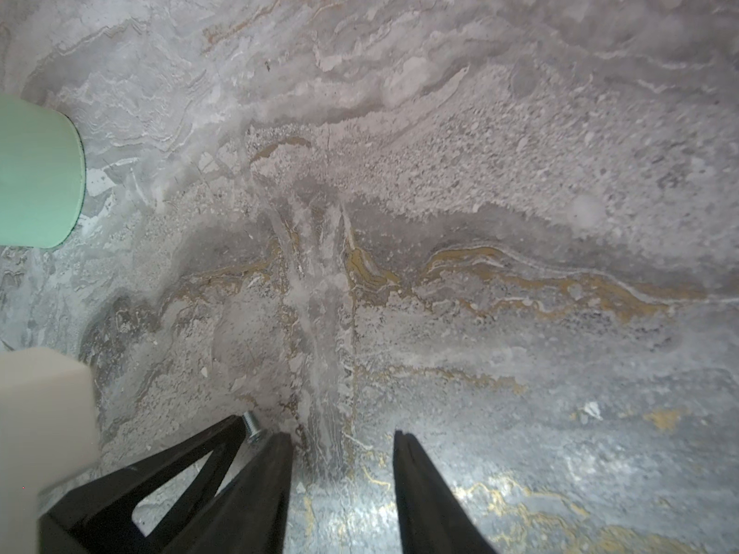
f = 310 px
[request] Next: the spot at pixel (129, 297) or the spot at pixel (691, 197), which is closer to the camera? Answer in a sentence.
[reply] When the spot at pixel (129, 297) and the spot at pixel (691, 197) are compared by distance to the camera, the closer is the spot at pixel (691, 197).
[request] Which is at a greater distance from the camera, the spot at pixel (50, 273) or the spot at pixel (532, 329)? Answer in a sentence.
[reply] Given the spot at pixel (50, 273) and the spot at pixel (532, 329), the farther one from the lens is the spot at pixel (50, 273).
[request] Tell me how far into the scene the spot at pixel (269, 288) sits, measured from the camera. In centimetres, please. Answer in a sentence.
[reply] The spot at pixel (269, 288) is at a depth of 17.4 cm.
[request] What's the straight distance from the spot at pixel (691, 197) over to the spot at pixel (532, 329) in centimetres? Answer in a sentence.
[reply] Measured in 3D, the distance from the spot at pixel (691, 197) to the spot at pixel (532, 329) is 6.8 cm.
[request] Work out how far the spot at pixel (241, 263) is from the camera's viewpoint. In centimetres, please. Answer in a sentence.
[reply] The camera depth at the spot at pixel (241, 263) is 18.0 cm.
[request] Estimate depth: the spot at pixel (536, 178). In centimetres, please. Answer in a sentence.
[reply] The spot at pixel (536, 178) sits 13.4 cm from the camera.
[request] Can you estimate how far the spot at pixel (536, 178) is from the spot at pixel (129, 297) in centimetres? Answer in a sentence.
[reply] The direct distance between the spot at pixel (129, 297) and the spot at pixel (536, 178) works out to 25.9 cm.
